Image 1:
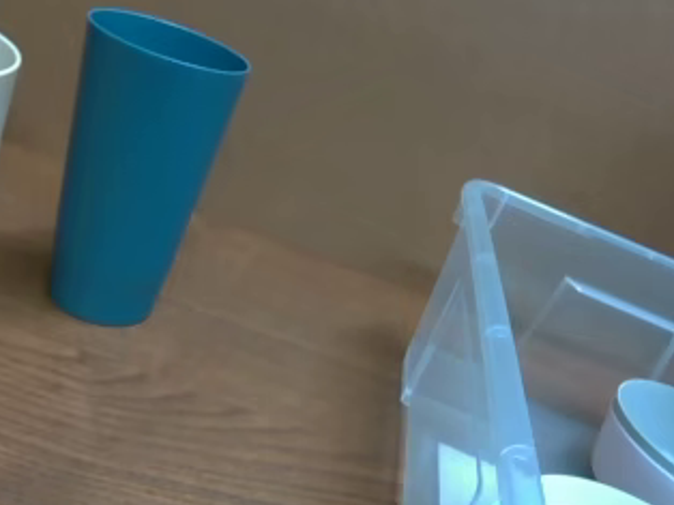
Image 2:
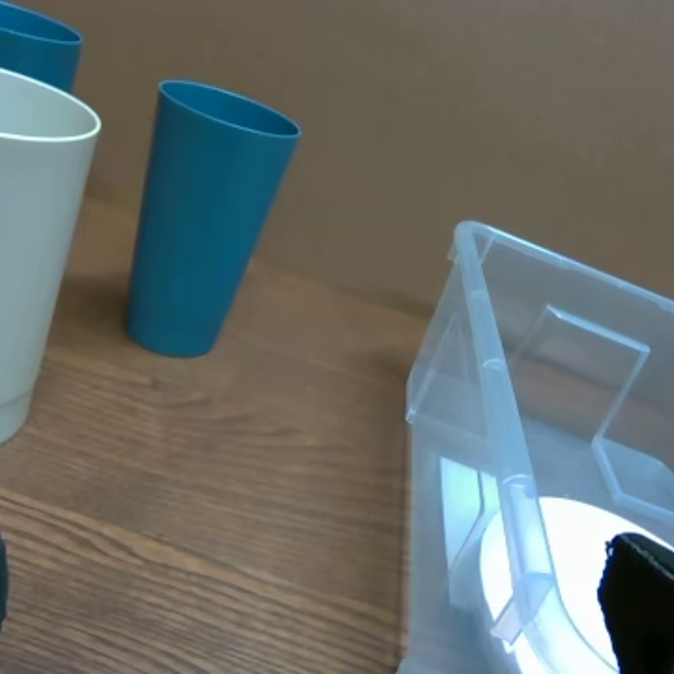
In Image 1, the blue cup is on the left.
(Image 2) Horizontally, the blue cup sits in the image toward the left.
